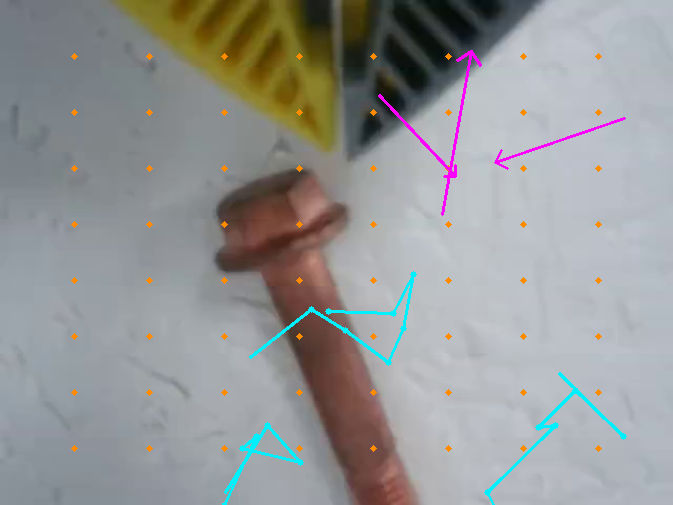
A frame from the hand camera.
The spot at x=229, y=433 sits 14.2 centimetres from the camera.
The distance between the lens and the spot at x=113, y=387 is 14.4 centimetres.
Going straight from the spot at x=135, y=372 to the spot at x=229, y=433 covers 3.4 centimetres.
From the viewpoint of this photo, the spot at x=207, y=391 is 14.3 centimetres away.
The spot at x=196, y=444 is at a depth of 14.2 centimetres.
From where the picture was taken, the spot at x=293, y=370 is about 14.3 centimetres away.
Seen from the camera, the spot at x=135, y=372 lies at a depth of 14.4 centimetres.
